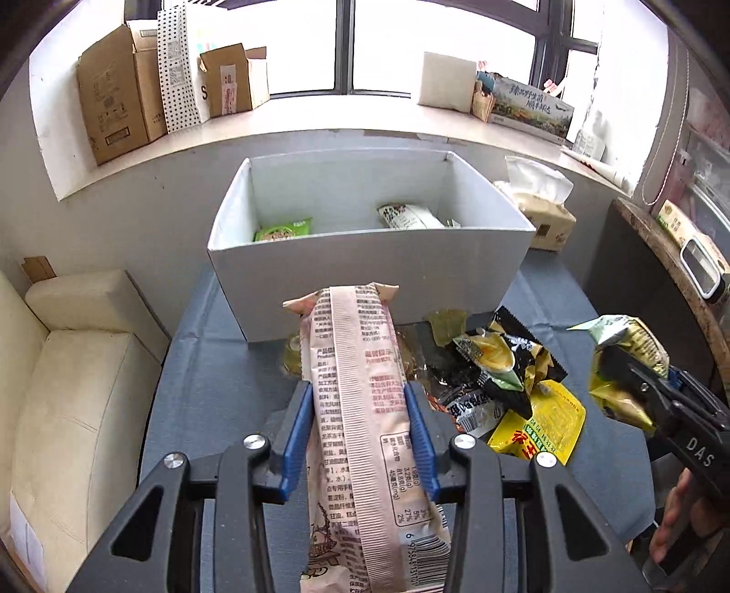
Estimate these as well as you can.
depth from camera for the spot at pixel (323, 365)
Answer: approx. 12.0cm
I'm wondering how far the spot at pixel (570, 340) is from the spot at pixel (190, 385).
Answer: approx. 44.1cm
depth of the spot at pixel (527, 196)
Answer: approx. 35.4cm
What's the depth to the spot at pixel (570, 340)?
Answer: approx. 28.4cm
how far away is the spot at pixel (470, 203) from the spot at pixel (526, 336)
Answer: approx. 18.4cm
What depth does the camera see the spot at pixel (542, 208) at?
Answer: approx. 34.4cm
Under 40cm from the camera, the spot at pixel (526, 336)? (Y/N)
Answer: Y
